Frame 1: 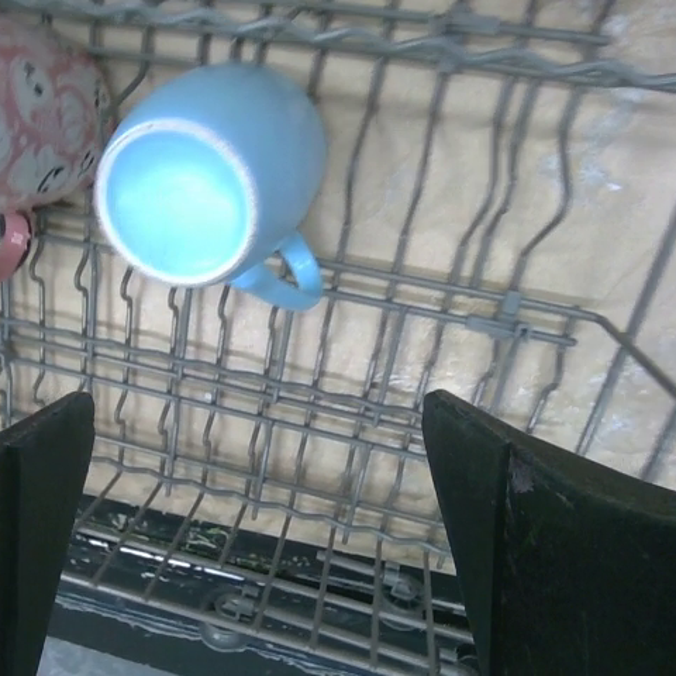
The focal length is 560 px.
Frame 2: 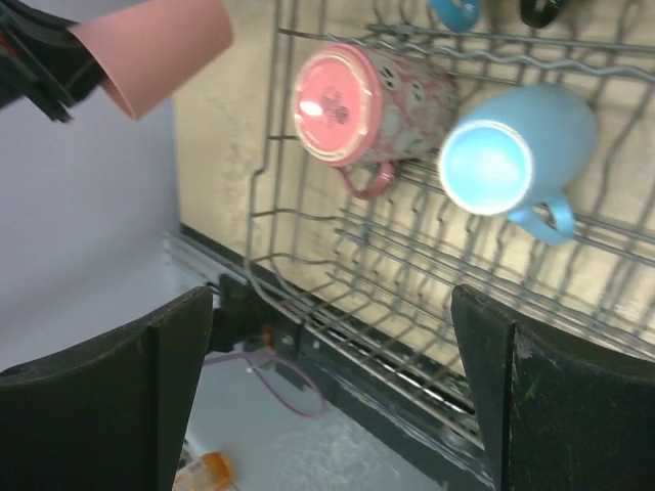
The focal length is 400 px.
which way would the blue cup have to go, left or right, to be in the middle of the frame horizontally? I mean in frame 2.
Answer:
left
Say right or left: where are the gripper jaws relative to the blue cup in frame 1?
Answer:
right
